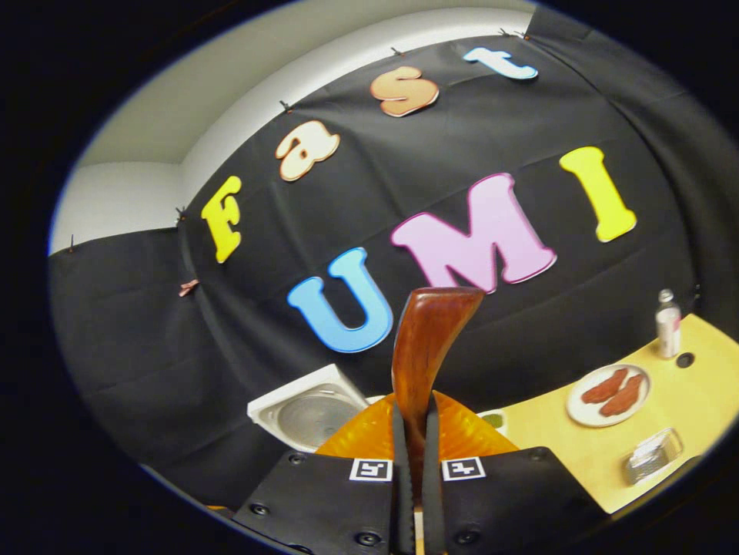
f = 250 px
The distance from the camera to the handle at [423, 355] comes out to 9.9 cm.
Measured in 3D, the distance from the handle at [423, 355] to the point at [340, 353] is 71.2 cm.
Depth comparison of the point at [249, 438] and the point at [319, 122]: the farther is the point at [249, 438].
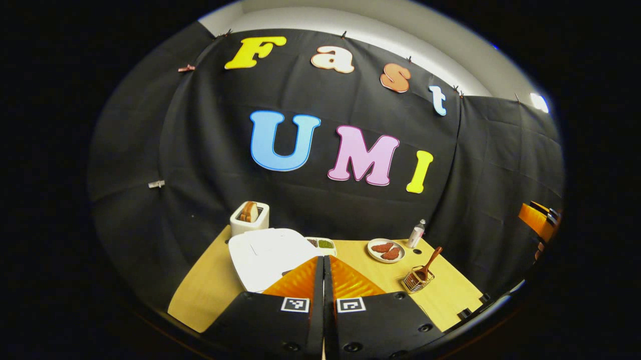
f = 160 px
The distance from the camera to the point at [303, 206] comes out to 79.8 cm.
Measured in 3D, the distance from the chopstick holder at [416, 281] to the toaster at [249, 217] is 67.2 cm.
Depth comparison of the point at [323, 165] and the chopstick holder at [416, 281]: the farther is the point at [323, 165].
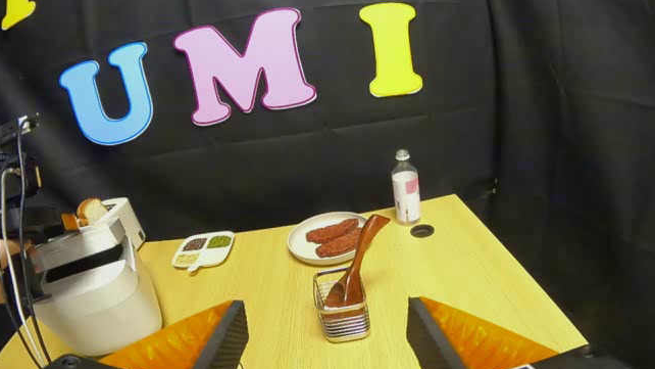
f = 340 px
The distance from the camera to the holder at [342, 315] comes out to 43.4 cm.
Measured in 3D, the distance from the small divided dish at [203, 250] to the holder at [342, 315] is 48.2 cm.
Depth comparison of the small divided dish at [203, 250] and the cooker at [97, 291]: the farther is the small divided dish.
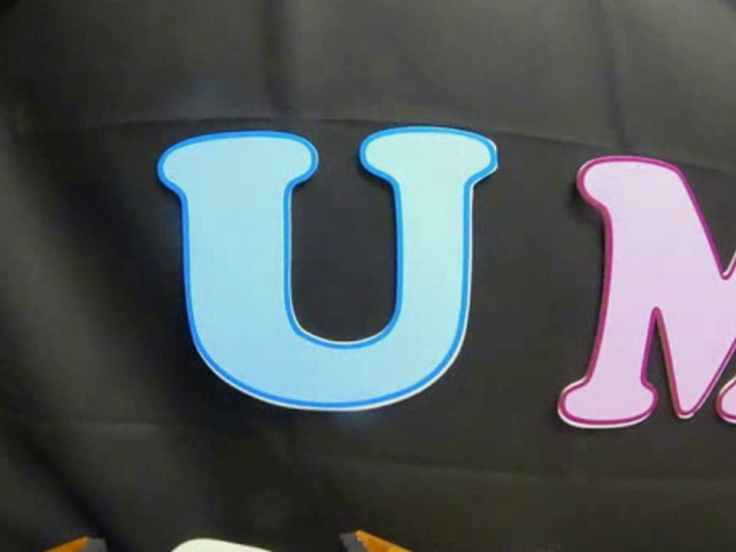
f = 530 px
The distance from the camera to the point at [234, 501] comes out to 47.9 cm.
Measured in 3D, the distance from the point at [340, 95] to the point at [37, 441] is 54.5 cm.
